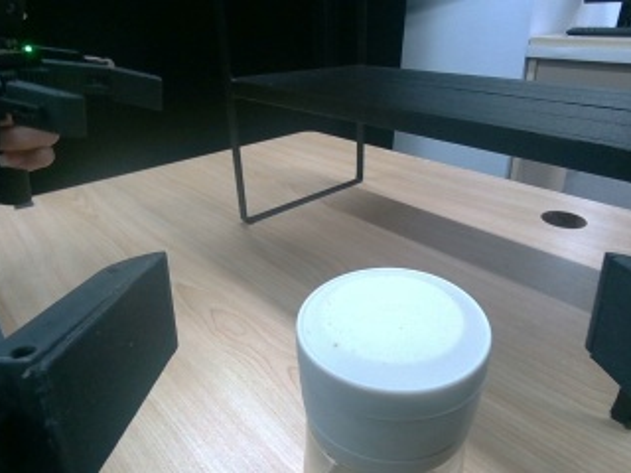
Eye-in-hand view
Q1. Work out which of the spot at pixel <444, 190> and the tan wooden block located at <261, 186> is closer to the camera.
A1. No tan wooden block in view.

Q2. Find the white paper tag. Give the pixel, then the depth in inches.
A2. Not in this picture.

